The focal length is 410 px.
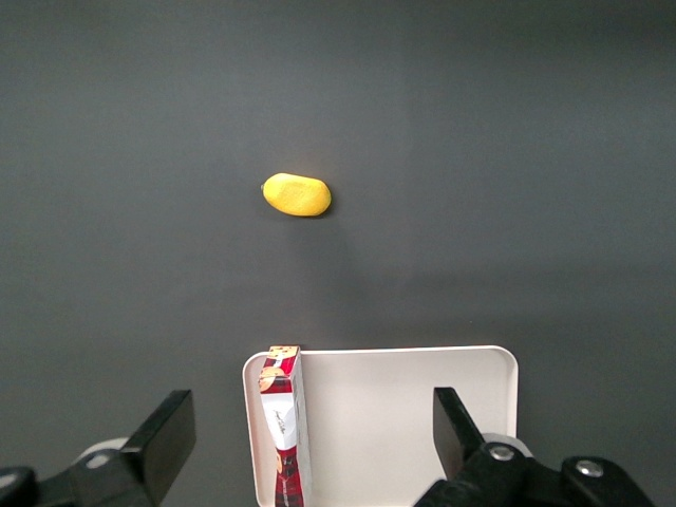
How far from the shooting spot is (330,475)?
61.8 cm

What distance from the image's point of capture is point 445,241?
542 mm

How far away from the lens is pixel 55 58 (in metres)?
0.53

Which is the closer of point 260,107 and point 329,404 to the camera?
point 260,107

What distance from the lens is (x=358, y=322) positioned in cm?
57.1

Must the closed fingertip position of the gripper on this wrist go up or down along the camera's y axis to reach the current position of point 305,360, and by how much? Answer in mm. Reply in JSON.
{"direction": "down", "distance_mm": 93}

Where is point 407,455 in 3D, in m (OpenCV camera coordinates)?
(0.098, 0.290, 0.602)

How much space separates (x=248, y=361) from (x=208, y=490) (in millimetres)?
235

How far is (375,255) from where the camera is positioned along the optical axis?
1.810ft

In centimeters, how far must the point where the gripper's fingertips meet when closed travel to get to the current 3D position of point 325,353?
42.5

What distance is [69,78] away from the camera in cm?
53.4

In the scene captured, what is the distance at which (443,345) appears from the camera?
22.41 inches

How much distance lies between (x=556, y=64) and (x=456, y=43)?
0.12 m

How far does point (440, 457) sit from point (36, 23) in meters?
0.68

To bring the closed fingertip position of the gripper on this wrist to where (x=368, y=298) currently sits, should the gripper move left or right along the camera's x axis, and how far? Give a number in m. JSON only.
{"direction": "right", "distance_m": 0.049}

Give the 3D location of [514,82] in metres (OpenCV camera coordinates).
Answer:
(0.214, -0.217, 0.501)

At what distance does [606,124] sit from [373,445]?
1.749ft

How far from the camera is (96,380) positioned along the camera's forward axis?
2.010 ft

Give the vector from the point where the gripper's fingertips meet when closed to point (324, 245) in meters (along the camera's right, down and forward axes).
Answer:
(-0.010, -0.071, 0.390)

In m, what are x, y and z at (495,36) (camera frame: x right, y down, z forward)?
(0.188, -0.270, 0.493)

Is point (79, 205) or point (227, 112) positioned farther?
point (79, 205)

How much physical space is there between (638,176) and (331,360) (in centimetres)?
46.6

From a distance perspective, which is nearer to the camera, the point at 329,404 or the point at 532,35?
the point at 532,35

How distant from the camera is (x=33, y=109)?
544 mm

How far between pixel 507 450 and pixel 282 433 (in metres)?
0.44
